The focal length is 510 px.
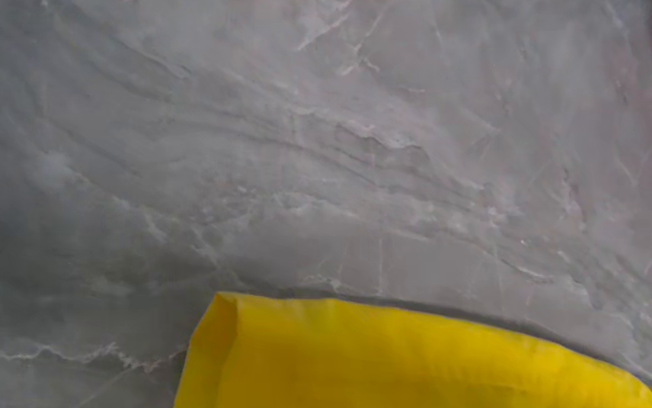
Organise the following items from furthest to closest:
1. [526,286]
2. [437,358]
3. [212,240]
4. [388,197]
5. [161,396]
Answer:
1. [526,286]
2. [388,197]
3. [437,358]
4. [212,240]
5. [161,396]

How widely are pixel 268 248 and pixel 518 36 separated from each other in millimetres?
202

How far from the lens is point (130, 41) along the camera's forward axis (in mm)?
208

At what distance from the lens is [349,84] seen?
248 mm

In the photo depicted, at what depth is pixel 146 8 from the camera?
0.704 ft

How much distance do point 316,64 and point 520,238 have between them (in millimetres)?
133

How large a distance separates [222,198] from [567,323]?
18.9cm

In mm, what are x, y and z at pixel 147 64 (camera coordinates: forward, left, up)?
(208, 72, 51)

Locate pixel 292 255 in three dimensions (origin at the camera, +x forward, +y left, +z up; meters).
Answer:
(0.211, 0.015, -0.021)

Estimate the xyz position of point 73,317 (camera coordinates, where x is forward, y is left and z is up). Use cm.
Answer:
(17.0, 8.7, -3.7)

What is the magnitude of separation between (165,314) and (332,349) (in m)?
0.07

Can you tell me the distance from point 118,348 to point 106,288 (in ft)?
0.07

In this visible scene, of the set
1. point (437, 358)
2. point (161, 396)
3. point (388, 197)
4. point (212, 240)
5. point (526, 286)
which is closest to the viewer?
point (161, 396)

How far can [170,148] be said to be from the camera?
20.2cm

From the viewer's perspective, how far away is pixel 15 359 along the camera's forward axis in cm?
16.0

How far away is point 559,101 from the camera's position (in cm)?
31.2

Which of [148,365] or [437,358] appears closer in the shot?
[148,365]

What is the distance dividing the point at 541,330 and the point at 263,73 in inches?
7.10

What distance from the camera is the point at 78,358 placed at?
0.549 ft

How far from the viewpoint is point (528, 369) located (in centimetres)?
23.7

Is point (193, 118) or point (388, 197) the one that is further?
point (388, 197)

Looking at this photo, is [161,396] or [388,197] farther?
[388,197]

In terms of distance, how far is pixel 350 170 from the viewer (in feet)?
0.77
